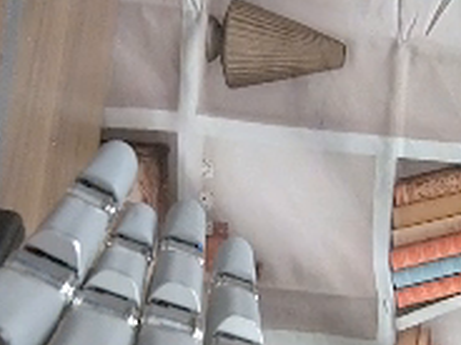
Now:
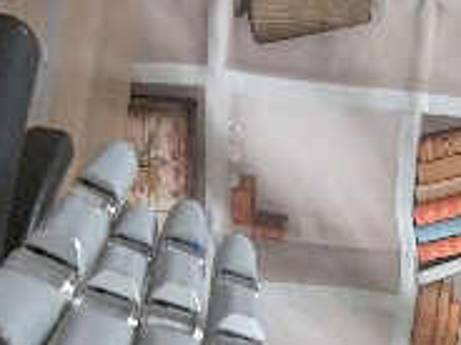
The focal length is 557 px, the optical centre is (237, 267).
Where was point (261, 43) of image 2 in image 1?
[234, 88]
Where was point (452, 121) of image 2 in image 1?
[426, 165]
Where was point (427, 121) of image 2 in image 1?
[402, 165]
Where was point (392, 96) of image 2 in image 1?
[367, 140]
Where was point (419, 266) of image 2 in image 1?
[397, 311]
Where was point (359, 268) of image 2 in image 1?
[336, 315]
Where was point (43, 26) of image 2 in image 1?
out of view
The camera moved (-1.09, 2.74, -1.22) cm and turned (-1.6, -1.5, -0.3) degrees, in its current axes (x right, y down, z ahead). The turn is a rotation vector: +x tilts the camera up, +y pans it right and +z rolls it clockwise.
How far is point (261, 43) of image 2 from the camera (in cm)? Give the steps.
Match in image 1: (234, 88)
Lens distortion: small, but non-square pixels can throw off triangulation
Depth by eye ≈ 53.4 cm
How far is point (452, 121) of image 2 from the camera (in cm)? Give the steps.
Match in image 1: (426, 165)
Lens distortion: small, but non-square pixels can throw off triangulation
Depth by eye ≈ 55.3 cm
